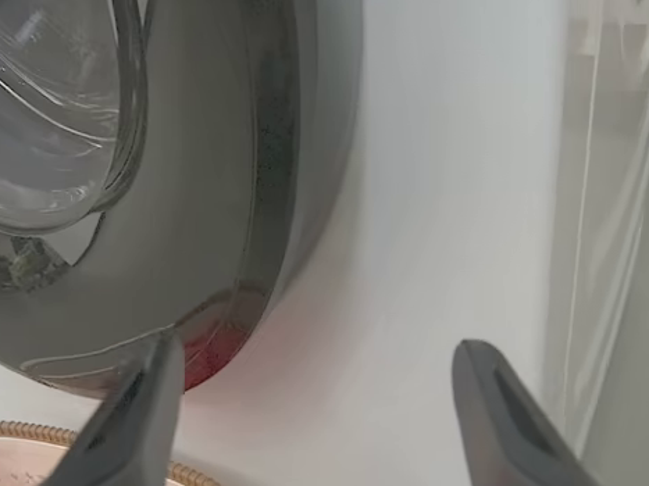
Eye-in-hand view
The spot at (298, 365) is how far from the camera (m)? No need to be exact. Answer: 0.33
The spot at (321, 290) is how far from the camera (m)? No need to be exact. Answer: 0.29
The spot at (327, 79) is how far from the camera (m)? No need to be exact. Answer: 0.21
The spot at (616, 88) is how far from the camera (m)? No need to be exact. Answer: 0.29
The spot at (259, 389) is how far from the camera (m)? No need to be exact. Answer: 0.36
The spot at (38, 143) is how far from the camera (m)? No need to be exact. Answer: 0.36
